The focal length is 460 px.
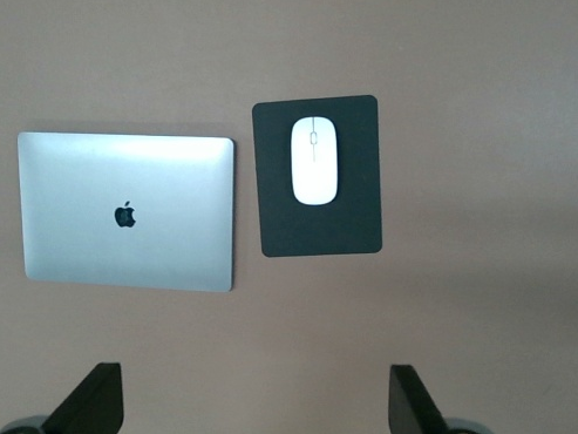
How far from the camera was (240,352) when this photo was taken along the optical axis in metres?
0.65

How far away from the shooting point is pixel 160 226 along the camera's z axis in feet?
2.05

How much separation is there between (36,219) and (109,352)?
219 mm

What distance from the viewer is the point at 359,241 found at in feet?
2.03

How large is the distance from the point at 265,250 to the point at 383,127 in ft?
0.75

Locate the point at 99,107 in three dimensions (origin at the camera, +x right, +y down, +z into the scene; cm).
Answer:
(-26.0, -15.0, 61.6)

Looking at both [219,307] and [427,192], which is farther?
[219,307]

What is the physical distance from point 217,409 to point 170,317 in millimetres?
156

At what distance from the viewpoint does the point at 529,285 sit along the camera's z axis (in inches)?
24.06

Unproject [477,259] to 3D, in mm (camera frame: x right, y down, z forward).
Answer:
(253, 57, 611)

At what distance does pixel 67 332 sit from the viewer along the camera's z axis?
0.67m

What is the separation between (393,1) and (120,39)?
36.0 centimetres

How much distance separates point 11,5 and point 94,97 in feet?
0.55

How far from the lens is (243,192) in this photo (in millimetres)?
619

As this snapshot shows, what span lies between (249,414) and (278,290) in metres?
0.20

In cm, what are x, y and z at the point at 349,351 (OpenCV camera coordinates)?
(8.6, 18.9, 64.2)

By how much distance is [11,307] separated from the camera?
26.31 inches

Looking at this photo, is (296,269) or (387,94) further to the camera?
(296,269)

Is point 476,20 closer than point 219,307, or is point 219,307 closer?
point 476,20

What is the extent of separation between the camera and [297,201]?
0.61 metres

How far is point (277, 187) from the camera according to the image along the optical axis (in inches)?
24.16
